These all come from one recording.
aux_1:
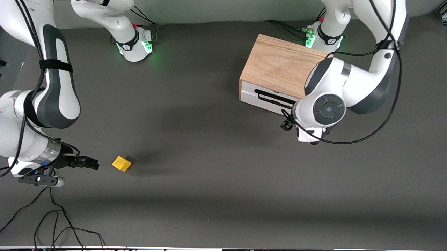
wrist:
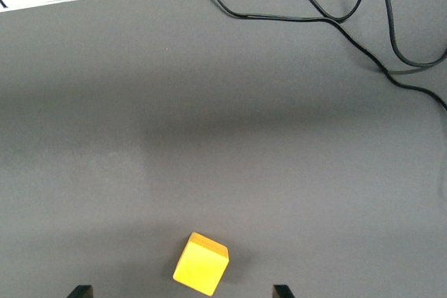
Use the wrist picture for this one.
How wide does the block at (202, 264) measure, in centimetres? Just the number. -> 5.2
